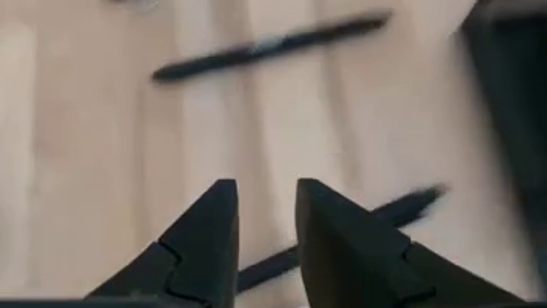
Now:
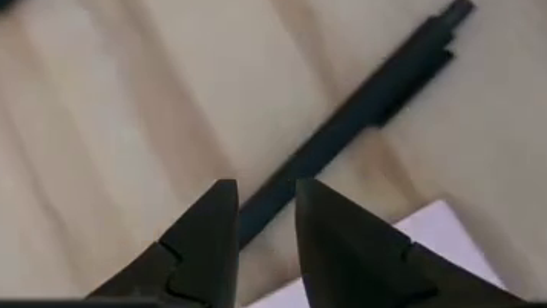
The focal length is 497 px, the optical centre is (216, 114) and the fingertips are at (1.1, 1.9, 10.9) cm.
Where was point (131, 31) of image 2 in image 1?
[246, 128]
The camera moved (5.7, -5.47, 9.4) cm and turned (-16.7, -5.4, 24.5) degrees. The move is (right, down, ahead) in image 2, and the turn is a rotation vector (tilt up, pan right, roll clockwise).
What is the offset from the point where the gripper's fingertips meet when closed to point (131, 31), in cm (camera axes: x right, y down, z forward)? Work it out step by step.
Same point in image 1: (246, 128)
Lens distortion: small
With the camera's turn undone = (246, 128) rotated by (16.7, 5.4, -24.5) degrees = (266, -41)
Parallax in x = 266 - 131 = 135 px
Pixels from centre = 266 - 216 = 50 px
Depth = (focal length * move right - pixels from centre * move ahead) / parallax = (497 * 5.7 - 50 * 9.4) / 135 = (2832.9 - 470) / 135 = 2362.9 / 135 = 17.5 cm
Right of the camera = (x - centre x) * depth / focal length = (131 - 216) * 17.5 / 497 = -3.0 cm
Down from the camera = (y - centre y) * depth / focal length = (31 - 114) * 17.5 / 497 = -2.9 cm
From the fingertips = (right, down, depth) - fingertips = (-3.0, -2.9, 17.5) - (1.1, 1.9, 10.9) = (-4.1, -4.8, 6.6) cm
Would the fingertips close on that exact spot? no
